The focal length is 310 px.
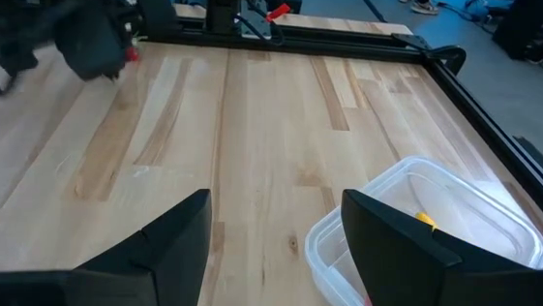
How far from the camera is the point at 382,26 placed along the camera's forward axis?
69.1cm

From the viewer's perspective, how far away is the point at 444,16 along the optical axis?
3.517 m

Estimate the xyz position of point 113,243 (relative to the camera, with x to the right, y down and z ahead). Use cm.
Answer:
(-13.2, 7.6, 25.6)

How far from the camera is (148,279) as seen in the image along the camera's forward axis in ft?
0.177

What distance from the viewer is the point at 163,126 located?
0.369 metres

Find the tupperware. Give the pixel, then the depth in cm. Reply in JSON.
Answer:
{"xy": [469, 222], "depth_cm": 32.3}

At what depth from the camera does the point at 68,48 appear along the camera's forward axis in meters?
0.271

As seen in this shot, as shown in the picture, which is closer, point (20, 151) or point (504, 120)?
point (20, 151)

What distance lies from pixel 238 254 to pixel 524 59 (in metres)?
3.591

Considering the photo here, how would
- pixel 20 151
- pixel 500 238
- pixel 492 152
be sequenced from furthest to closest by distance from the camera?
pixel 492 152 > pixel 20 151 > pixel 500 238

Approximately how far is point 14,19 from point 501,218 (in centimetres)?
44.6

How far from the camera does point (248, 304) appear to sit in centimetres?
23.8

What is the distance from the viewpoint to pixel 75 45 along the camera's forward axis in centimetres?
27.3

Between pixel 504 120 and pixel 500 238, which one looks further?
pixel 504 120

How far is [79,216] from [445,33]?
3.655m

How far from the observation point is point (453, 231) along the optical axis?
1.023ft

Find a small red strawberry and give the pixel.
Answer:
(128,54)

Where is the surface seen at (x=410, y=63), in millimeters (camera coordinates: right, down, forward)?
(252, -162, 578)

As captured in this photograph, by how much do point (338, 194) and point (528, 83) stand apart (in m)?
3.037
